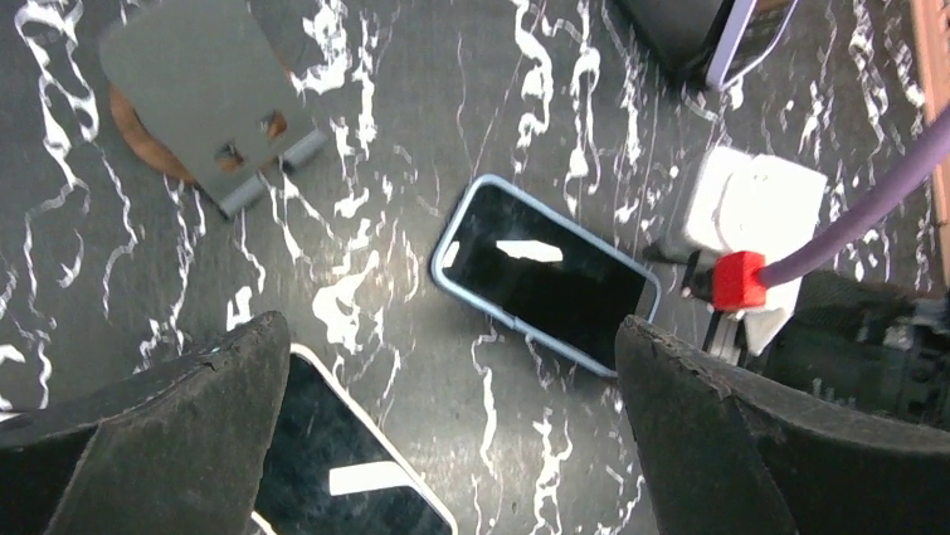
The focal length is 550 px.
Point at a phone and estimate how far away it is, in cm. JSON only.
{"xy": [522, 263], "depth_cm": 34.3}
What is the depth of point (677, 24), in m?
0.40
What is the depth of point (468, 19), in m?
0.36
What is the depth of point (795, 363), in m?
0.24
